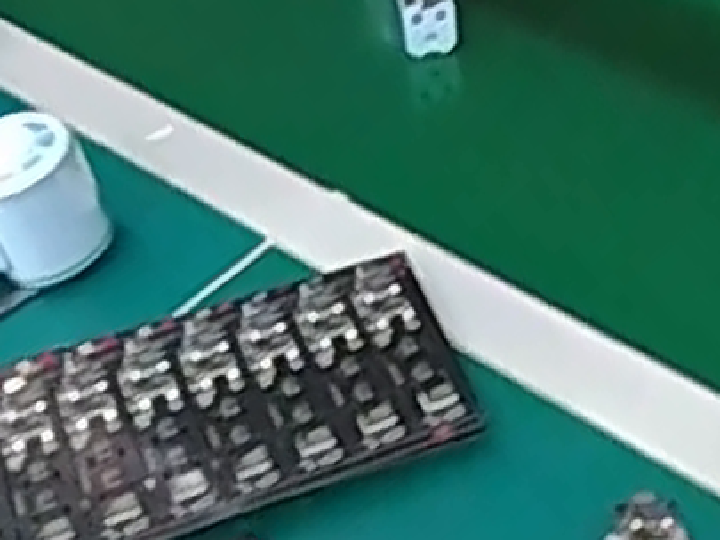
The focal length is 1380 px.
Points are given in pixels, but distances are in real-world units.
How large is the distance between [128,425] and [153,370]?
0.027 meters

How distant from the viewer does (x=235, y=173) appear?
2.241 feet

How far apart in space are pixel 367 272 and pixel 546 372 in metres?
0.087

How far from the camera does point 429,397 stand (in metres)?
0.534

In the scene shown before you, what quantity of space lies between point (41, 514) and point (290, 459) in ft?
0.307

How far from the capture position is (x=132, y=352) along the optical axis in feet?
1.866

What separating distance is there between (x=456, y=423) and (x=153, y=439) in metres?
0.117

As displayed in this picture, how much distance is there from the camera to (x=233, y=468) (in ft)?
1.717

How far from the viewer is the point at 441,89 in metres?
0.758

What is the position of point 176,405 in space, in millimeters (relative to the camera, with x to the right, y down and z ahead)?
(-72, 54, 548)

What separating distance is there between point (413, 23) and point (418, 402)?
26.8 cm

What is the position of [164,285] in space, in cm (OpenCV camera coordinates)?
(-8.8, 0.7, 62.9)

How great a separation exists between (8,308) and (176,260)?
0.077m

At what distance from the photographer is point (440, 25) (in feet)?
2.399

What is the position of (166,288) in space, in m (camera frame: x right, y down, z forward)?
(-0.087, 0.009, 0.628)

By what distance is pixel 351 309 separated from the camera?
0.574 meters

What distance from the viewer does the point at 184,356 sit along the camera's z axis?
0.561 metres

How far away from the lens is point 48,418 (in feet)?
1.800
